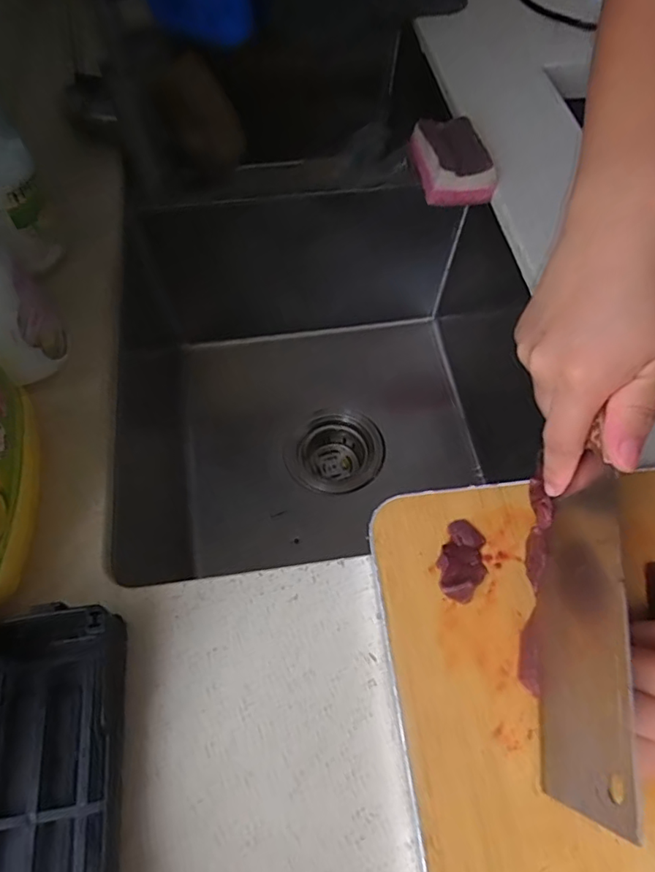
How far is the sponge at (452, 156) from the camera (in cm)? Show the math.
Opposite edges: (453, 118), (453, 207)
Real size ≈ 8.7 cm
Size in the image = 207 − 118 = 89 px
Focal length ≈ 540 px
Distance from the camera = focal length × real size / size in the image = 540 × 8.7 / 89 = 52.8 cm
